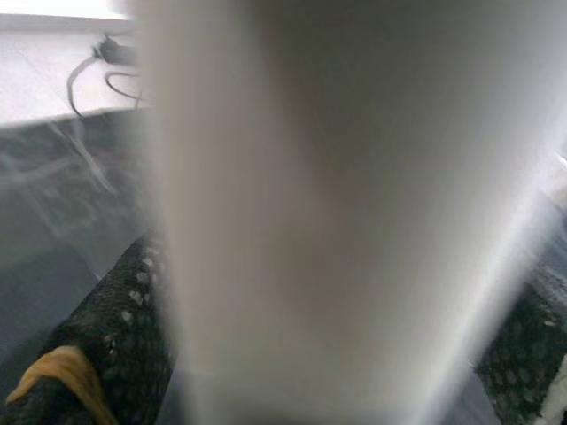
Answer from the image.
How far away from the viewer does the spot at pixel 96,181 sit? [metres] 0.183 metres.
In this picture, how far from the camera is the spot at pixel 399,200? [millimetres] 51 millimetres.
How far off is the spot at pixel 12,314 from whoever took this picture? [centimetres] 13.3 centimetres.
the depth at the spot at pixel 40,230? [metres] 0.155 metres.
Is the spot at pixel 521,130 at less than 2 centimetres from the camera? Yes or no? No.
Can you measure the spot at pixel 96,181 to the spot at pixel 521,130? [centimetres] 18.5 centimetres.
